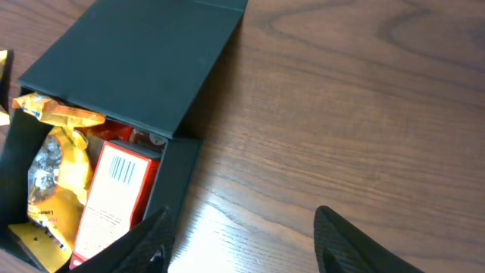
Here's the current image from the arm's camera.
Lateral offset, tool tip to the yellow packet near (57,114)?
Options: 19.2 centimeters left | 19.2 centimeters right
19.2 centimeters left
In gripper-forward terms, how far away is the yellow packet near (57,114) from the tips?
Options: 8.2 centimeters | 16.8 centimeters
16.8 centimeters
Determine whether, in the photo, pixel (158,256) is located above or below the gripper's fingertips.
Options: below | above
below
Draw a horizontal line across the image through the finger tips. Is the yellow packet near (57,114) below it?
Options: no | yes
no
